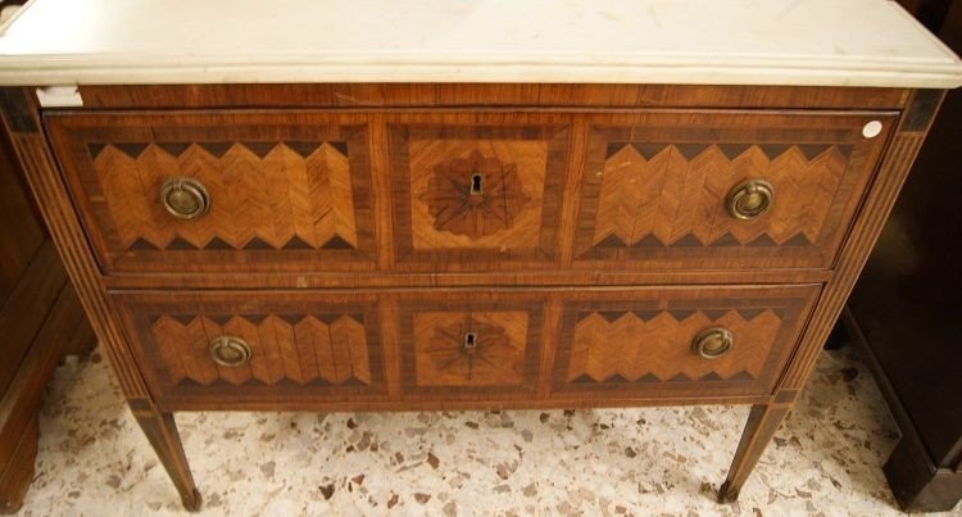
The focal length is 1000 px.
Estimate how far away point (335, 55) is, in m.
1.258
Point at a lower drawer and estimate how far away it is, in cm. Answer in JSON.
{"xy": [461, 343], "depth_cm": 158.2}
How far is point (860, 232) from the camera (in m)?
1.464
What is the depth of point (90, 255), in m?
1.436
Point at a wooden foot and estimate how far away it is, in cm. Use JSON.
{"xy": [752, 447], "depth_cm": 178.9}
